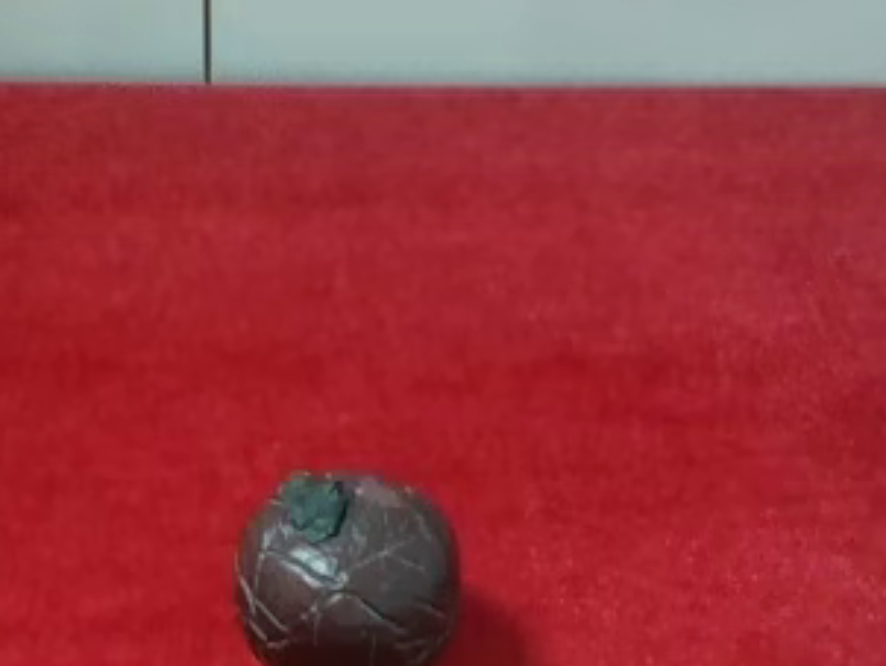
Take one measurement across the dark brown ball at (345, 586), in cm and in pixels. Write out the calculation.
True span ≈ 5.5 cm
Edge pixels: (239, 586), (459, 586)
Apparent span = 459 - 239 = 220 px
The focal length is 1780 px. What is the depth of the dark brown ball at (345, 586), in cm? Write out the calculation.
Depth = focal length · true span / apparent span = 1780 · 5.5 / 220 = 44.5 cm
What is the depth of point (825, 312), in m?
0.585
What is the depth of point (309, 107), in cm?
65.1
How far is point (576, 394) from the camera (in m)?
0.554
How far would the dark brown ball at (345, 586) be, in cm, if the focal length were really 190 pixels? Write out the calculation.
Depth = focal length · true span / apparent span = 190 · 5.5 / 220 = 4.8 cm
